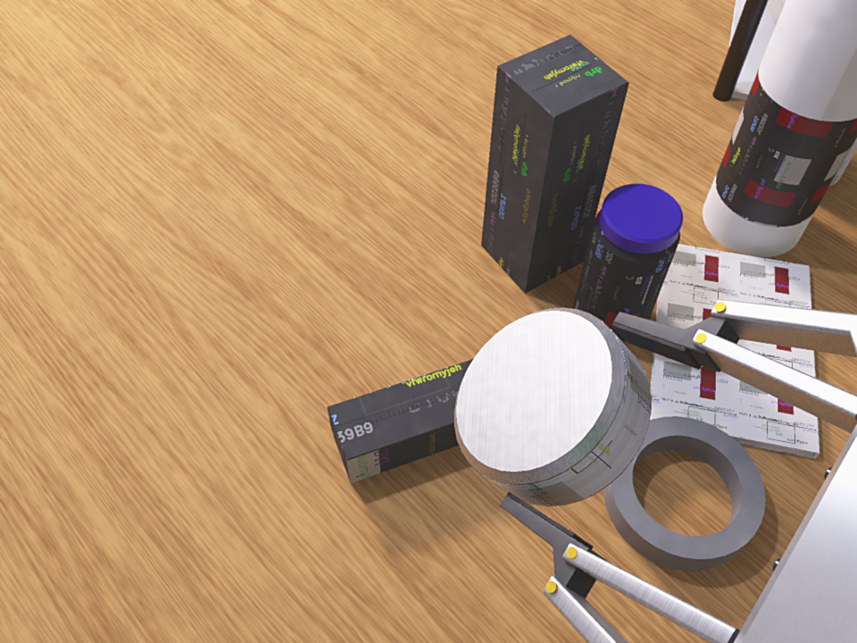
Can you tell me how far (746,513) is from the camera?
1.879 ft

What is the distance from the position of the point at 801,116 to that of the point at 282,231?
0.432 meters

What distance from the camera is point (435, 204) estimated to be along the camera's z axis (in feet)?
2.523

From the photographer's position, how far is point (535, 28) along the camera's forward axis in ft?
3.025

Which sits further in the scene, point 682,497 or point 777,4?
point 777,4

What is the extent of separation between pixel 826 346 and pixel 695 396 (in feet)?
1.101

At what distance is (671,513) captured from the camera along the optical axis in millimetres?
597

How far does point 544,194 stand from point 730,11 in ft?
1.606

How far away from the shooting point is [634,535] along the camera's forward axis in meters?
0.569

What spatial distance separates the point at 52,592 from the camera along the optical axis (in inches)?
22.12

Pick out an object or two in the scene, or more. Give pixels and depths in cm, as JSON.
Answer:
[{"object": "box", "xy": [548, 158], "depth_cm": 58.2}, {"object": "jar", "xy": [628, 253], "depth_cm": 59.3}]

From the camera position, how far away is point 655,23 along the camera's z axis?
3.045 feet

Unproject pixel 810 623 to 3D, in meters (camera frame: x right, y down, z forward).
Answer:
(0.112, 0.089, 0.245)

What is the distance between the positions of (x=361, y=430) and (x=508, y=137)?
23.8 centimetres

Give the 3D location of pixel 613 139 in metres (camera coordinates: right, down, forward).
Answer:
(0.136, -0.134, 0.614)

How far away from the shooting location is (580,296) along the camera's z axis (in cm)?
66.6

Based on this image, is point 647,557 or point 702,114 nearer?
point 647,557

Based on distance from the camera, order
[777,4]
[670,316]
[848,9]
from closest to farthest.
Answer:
[848,9] < [670,316] < [777,4]
